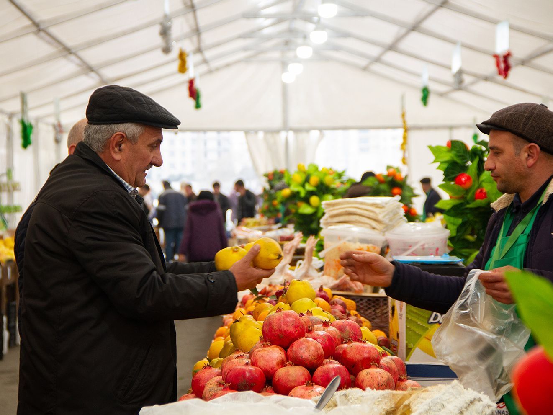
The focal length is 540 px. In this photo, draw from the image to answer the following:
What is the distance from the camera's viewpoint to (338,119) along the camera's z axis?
1581 centimetres

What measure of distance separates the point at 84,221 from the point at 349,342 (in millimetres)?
953

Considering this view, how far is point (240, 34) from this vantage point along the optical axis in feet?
43.6

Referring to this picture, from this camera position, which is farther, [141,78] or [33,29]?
[141,78]

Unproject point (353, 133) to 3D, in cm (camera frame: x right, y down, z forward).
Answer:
(230, -222, 1623)

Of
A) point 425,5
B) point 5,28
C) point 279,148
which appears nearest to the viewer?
point 5,28

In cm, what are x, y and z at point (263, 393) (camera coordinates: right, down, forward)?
(-3, 50, 146)

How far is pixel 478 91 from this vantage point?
1376 centimetres

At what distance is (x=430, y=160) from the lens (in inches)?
635

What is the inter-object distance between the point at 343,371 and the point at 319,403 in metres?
0.30

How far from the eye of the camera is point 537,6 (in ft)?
27.4

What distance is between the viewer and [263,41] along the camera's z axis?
14.0m

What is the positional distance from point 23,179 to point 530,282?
12.5m

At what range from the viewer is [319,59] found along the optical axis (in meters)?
15.6

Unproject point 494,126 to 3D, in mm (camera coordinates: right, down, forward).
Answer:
(744, -277, 1854)

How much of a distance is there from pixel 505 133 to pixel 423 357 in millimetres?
1021

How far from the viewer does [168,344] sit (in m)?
1.64

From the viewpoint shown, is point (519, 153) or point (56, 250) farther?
point (519, 153)

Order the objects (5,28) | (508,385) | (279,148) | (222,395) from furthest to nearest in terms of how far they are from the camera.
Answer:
(279,148) > (5,28) > (508,385) > (222,395)

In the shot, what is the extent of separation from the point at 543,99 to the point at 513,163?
1143cm

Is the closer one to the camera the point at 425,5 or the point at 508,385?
the point at 508,385

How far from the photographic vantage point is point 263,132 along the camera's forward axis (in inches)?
624

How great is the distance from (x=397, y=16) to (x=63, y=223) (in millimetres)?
10779
